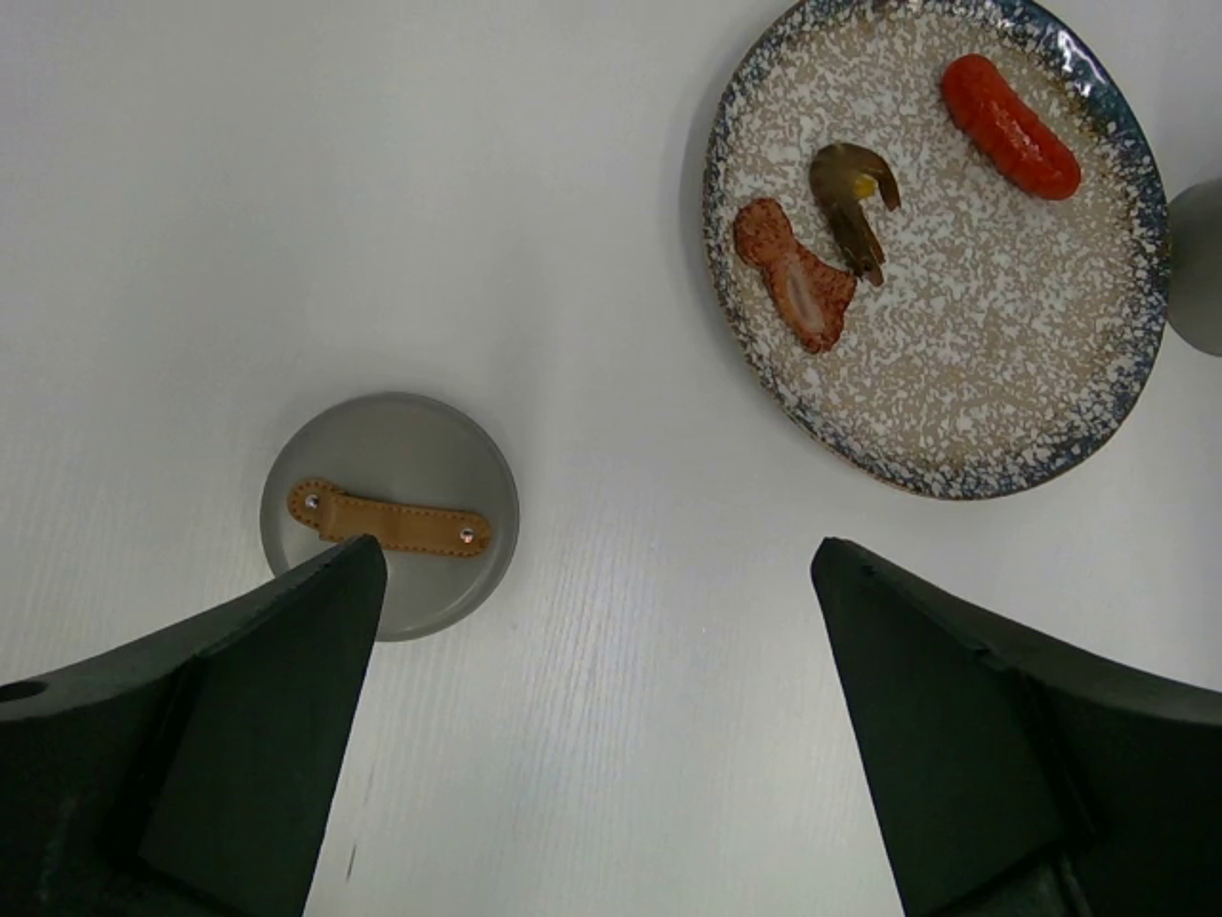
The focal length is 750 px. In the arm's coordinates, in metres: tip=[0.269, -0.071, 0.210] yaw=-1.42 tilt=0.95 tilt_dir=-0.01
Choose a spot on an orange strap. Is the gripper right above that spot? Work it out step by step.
Orange strap: at (405, 526)
Going straight down, the gripper lands at: (515, 535)
Error right in the image ≈ -0.046 m
Error up in the image ≈ 0.004 m
Image right, in the arm's axes = (cos(yaw), sin(yaw)) = (cos(-1.42), sin(-1.42)) = (0.150, -0.989)
Image up, in the arm's axes = (-sin(yaw), cos(yaw)) = (0.989, 0.150)
Move = error right · image right + error up · image up = -0.046 · (0.150, -0.989) + 0.004 · (0.989, 0.150) = (-0.003, 0.046) m
Target = tip + move = (0.269, -0.071) + (-0.003, 0.046) = (0.266, -0.025) m
Length of the move = √((-0.003)² + 0.046²) = 0.046 m
Lined up (within 0.02 m)? 0.046 ≥ 0.02, so no
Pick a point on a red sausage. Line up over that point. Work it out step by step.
Red sausage: at (1007, 125)
Going straight down, the gripper lands at: (515, 535)
Error right in the image ≈ 0.240 m
Error up in the image ≈ 0.209 m
Image right, in the arm's axes = (cos(yaw), sin(yaw)) = (cos(-1.42), sin(-1.42)) = (0.150, -0.989)
Image up, in the arm's axes = (-sin(yaw), cos(yaw)) = (0.989, 0.150)
Move = error right · image right + error up · image up = 0.240 · (0.150, -0.989) + 0.209 · (0.989, 0.150) = (0.243, -0.206) m
Target = tip + move = (0.269, -0.071) + (0.243, -0.206) = (0.512, -0.277) m
Length of the move = √(0.243² + (-0.206)²) = 0.319 m
Already lined up (within 0.02 m)? 0.319 ≥ 0.02, so no
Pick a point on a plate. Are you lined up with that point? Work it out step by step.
Plate: at (995, 344)
Going straight down, the gripper lands at: (515, 535)
Error right in the image ≈ 0.253 m
Error up in the image ≈ 0.103 m
Image right, in the arm's axes = (cos(yaw), sin(yaw)) = (cos(-1.42), sin(-1.42)) = (0.150, -0.989)
Image up, in the arm's axes = (-sin(yaw), cos(yaw)) = (0.989, 0.150)
Move = error right · image right + error up · image up = 0.253 · (0.150, -0.989) + 0.103 · (0.989, 0.150) = (0.140, -0.235) m
Target = tip + move = (0.269, -0.071) + (0.140, -0.235) = (0.409, -0.306) m
Length of the move = √(0.140² + (-0.235)²) = 0.274 m
Lined up (within 0.02 m)? 0.274 ≥ 0.02, so no
